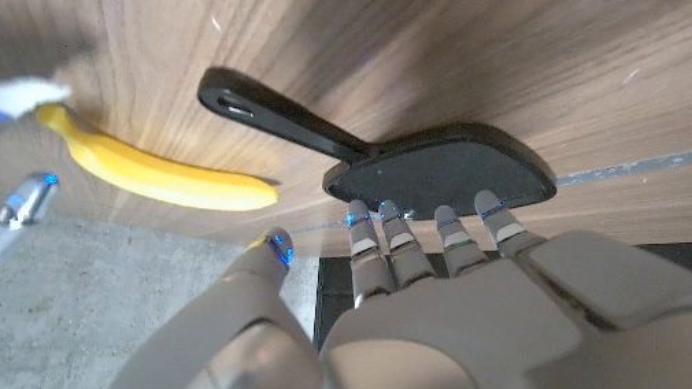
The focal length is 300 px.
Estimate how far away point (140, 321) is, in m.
0.749
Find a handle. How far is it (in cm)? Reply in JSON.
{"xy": [240, 99], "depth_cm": 17.3}
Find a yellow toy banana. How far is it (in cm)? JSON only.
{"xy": [182, 184], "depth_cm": 29.5}
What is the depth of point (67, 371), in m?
0.677
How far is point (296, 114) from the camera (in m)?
0.191
